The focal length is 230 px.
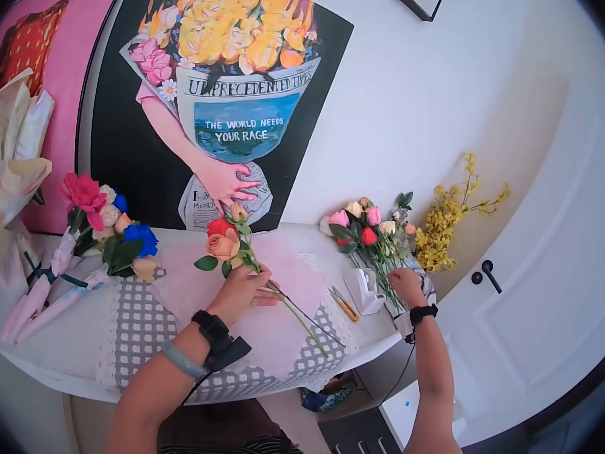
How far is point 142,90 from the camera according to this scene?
11.02 inches

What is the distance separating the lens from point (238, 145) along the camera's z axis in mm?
424

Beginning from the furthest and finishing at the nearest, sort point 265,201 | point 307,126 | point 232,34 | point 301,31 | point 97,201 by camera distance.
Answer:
point 265,201 → point 307,126 → point 301,31 → point 232,34 → point 97,201

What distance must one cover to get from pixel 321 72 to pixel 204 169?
0.311 metres

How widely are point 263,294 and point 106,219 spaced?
0.294 meters

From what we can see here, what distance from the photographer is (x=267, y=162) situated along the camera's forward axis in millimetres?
475

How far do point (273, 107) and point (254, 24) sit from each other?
0.576 ft

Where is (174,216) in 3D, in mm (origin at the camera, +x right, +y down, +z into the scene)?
(-280, -22, 455)

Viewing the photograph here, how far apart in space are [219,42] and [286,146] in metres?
0.259

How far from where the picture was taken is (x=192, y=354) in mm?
243

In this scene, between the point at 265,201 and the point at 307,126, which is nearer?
the point at 307,126

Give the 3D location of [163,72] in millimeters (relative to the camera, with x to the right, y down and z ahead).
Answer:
(-238, -265, 281)

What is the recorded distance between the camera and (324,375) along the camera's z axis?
459 mm

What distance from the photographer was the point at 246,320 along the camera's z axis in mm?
356

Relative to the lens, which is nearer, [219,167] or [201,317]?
[201,317]

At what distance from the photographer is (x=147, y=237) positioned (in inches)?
12.09

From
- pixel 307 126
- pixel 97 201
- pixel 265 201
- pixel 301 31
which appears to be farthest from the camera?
pixel 265 201

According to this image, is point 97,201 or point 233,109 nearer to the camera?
point 97,201

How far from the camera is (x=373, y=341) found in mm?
455

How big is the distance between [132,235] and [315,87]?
1.435 feet

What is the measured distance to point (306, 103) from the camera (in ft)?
1.397

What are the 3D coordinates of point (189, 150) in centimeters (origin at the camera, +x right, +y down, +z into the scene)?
(-21.6, -14.4, 38.8)

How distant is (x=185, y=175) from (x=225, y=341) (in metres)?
0.319
